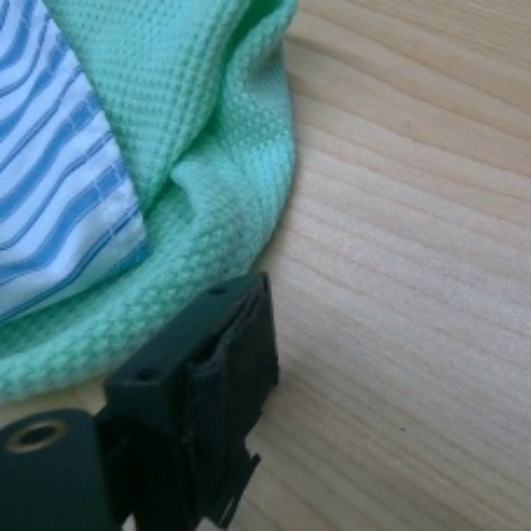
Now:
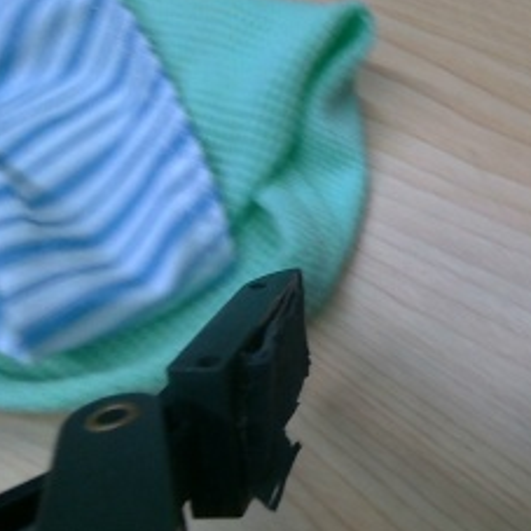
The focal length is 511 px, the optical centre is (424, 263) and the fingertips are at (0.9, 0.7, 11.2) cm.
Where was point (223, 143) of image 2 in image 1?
[132, 116]
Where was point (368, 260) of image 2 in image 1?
[293, 237]
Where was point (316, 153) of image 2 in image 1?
[238, 126]
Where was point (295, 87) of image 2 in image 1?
[214, 57]
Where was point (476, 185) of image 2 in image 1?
[413, 159]
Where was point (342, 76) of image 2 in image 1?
[265, 44]
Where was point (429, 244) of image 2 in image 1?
[363, 220]
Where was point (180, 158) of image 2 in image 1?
[83, 132]
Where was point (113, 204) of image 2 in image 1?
[6, 182]
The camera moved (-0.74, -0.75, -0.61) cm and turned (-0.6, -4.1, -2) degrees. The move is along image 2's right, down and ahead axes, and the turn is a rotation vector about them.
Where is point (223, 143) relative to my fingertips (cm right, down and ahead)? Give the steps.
Match in image 1: (132, 116)
Lens distortion: small
Corrected for the turn = (132, 116) rotated by (0.6, 4.1, 2) degrees = (183, 107)
Shift in x = 183 − 223 = -40 px
Pixels from centre = 183 − 424 = -241 px
Depth = (focal length × move right − pixels from centre × move ahead) / shift = (511 × (-0.74) − (-241) × (-0.61)) / (-40) = (-378.14 − 147.01) / (-40) = -525.15 / (-40) = 13.1 cm
Right of the camera = (x − centre x) × depth / focal length = (223 − 424) × 13.1 / 511 = -5.2 cm
Down from the camera = (y − centre y) × depth / focal length = (143 − 263) × 13.1 / 511 = -3.1 cm
Offset = (right, down, depth) − fingertips = (-5.2, -3.1, 13.1) − (0.9, 0.7, 11.2) = (-6.1, -3.8, 1.9) cm
Is that point where the fingertips would close? no
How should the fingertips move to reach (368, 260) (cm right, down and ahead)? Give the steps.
Match in image 1: (293, 237)
Lens distortion: small
Corrected for the turn = (293, 237) rotated by (0.6, 4.1, 2) degrees = (332, 228)
Shift in x = 332 − 368 = -36 px
Pixels from centre = 332 − 424 = -92 px
Depth = (focal length × move right − pixels from centre × move ahead) / shift = (511 × (-0.74) − (-92) × (-0.61)) / (-36) = (-378.14 − 56.12) / (-36) = -434.26 / (-36) = 12.1 cm
Right of the camera = (x − centre x) × depth / focal length = (368 − 424) × 12.1 / 511 = -1.3 cm
Down from the camera = (y − centre y) × depth / focal length = (260 − 263) × 12.1 / 511 = -0.1 cm
Offset = (right, down, depth) − fingertips = (-1.3, -0.1, 12.1) − (0.9, 0.7, 11.2) = (-2.2, -0.8, 0.9) cm
Is that point where the fingertips would close? maybe
